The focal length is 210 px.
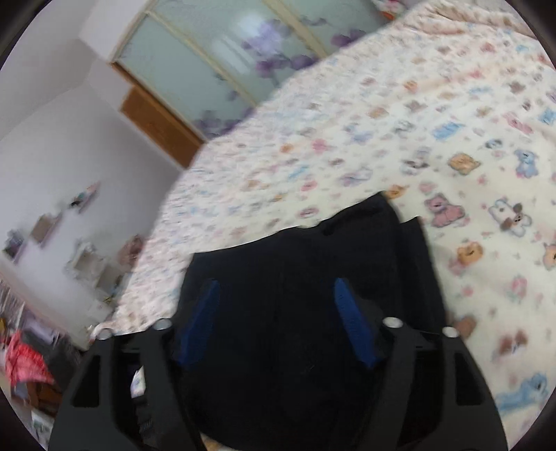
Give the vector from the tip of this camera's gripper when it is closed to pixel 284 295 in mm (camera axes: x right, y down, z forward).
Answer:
(5, 32, 77)

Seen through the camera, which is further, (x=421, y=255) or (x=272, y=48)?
(x=272, y=48)

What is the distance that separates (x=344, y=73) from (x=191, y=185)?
78.4 cm

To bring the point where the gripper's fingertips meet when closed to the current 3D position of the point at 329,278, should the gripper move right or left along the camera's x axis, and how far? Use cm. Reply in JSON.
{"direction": "right", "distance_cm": 4.6}

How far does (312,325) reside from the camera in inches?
6.75

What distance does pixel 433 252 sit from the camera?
140 millimetres

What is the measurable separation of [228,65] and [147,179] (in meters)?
1.97

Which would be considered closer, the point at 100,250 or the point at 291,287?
the point at 291,287

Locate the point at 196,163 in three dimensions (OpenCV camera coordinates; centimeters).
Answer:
(-45.7, -35.2, 111.1)

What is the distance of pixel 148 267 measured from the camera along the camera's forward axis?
26.31 inches

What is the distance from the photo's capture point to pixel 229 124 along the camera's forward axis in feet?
6.89

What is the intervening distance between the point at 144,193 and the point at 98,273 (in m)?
1.37

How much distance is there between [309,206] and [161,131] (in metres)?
3.37

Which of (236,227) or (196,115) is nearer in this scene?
(236,227)

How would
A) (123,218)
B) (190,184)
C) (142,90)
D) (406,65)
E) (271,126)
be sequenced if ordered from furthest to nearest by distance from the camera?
(123,218), (142,90), (190,184), (271,126), (406,65)

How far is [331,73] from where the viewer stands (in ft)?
2.19

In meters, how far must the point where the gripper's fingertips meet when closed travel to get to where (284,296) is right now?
0.08

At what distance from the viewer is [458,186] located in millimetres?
147

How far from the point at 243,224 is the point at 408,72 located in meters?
0.49

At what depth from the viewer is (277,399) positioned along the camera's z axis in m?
0.14

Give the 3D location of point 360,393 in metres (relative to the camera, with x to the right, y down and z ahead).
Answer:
(0.059, 0.119, 0.110)

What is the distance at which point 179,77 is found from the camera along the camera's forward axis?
5.478ft

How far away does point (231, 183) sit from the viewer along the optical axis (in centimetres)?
57.1

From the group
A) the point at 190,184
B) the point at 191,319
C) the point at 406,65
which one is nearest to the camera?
the point at 191,319

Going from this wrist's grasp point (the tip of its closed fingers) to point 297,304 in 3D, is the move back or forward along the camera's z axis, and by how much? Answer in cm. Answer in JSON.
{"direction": "forward", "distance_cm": 6.3}

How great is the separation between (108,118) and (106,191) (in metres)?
1.36

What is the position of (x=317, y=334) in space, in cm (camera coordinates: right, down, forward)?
(3.4, 9.2, 16.3)
